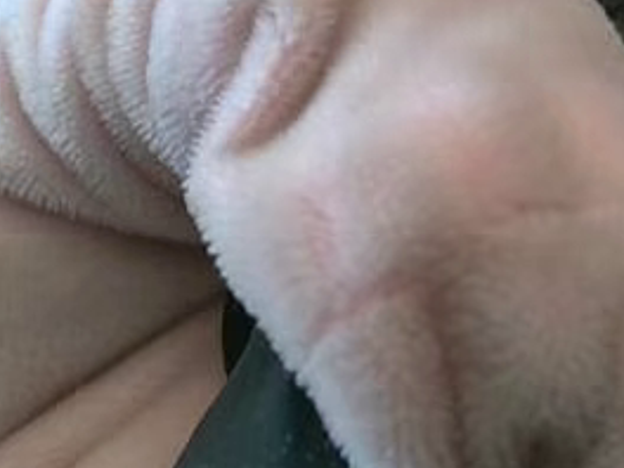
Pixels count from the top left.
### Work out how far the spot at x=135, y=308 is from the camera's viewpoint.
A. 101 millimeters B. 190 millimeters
A

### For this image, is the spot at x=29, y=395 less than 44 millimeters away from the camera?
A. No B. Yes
A

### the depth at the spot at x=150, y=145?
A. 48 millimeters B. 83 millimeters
B

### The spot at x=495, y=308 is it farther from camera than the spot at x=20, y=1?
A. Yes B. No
B

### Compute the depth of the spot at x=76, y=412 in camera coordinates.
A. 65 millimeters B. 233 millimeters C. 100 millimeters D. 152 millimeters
C

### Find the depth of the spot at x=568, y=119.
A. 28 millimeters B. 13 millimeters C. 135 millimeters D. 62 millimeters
D

